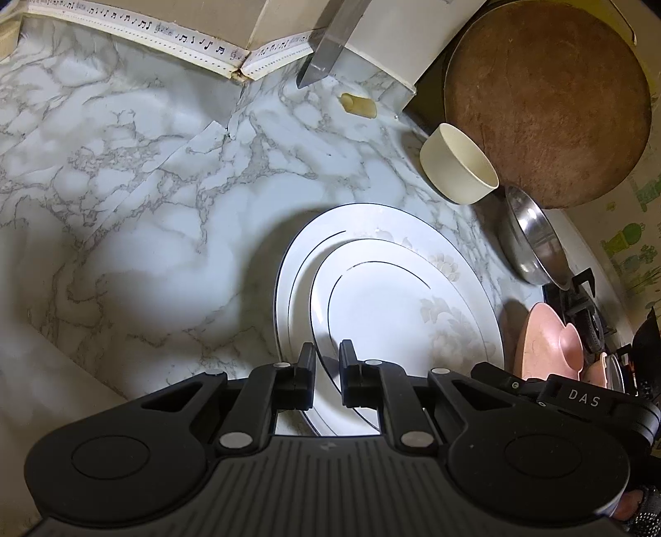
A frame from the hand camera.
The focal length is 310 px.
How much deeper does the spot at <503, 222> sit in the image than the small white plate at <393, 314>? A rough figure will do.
6 inches
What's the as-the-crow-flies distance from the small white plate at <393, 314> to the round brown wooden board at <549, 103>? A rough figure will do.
16 inches
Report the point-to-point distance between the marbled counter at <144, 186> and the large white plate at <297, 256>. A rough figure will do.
5 inches
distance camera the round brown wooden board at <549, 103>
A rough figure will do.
12 inches
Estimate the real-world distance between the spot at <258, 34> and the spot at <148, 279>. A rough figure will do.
8 inches
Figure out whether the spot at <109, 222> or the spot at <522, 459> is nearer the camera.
The spot at <522, 459>
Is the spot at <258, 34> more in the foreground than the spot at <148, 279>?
Nope
